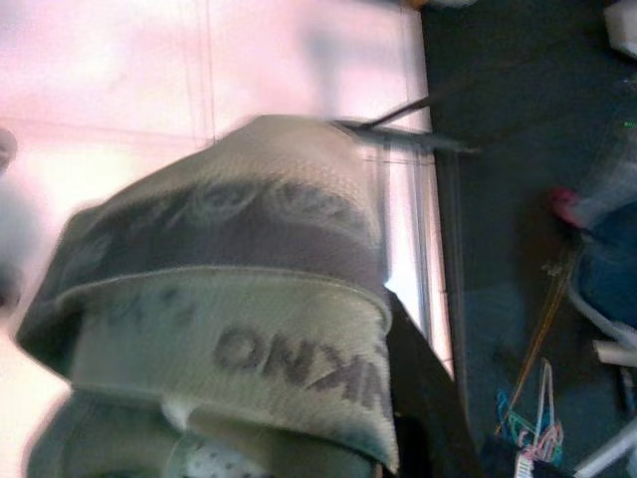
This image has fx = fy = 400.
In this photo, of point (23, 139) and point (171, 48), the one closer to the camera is point (23, 139).
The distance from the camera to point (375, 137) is 83 cm.
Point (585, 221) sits 43 cm from the camera.
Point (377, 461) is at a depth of 6 cm.
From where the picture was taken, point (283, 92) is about 85 cm away.
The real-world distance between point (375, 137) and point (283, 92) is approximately 22 cm.
